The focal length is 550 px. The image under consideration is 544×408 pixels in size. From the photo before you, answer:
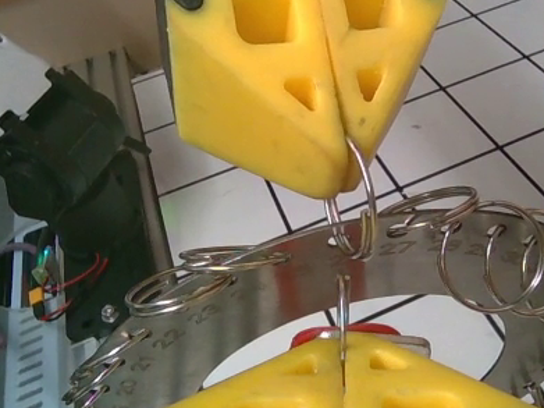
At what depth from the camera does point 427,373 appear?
75 mm

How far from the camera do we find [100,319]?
438 millimetres

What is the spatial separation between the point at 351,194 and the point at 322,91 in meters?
0.39

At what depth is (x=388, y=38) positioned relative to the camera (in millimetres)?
94

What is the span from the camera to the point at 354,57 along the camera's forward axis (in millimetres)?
91

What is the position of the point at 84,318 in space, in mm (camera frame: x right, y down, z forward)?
(-142, 86, 443)

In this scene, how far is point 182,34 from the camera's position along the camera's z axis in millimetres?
87

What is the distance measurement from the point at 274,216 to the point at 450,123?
189mm

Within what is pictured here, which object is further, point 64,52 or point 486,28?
point 64,52

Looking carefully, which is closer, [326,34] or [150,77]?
[326,34]

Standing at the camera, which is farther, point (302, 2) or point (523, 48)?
point (523, 48)

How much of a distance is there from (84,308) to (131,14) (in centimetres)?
40.2

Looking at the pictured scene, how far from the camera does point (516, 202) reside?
1.406 feet

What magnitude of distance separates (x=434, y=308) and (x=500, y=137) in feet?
0.61

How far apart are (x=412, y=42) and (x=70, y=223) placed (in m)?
0.38

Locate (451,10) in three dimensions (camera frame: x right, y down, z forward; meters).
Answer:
(0.215, -0.231, 0.625)

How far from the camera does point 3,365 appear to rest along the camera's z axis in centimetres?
43.9

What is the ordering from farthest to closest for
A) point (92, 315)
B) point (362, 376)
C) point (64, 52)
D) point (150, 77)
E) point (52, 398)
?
point (64, 52) → point (150, 77) → point (92, 315) → point (52, 398) → point (362, 376)

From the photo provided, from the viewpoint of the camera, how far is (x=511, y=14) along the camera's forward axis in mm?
597

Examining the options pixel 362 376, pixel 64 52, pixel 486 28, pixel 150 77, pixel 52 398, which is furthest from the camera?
pixel 64 52

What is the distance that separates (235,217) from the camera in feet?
1.59

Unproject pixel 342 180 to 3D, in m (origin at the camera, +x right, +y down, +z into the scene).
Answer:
(0.012, -0.004, 0.093)
